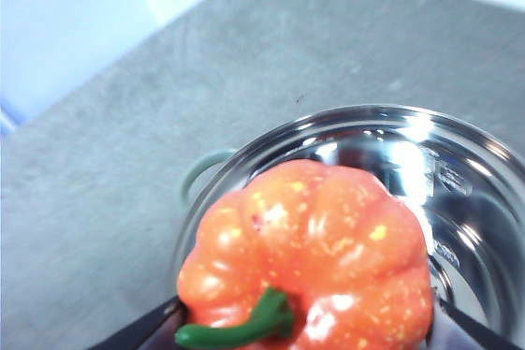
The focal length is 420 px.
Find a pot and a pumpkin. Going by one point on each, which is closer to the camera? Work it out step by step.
Pot: at (496, 226), depth ≈ 27.5 cm
Pumpkin: at (328, 254), depth ≈ 11.9 cm
Depths: 11.9 < 27.5
Closer: pumpkin
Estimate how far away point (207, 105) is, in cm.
60.1
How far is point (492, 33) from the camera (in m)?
0.557
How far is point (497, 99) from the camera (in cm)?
48.8
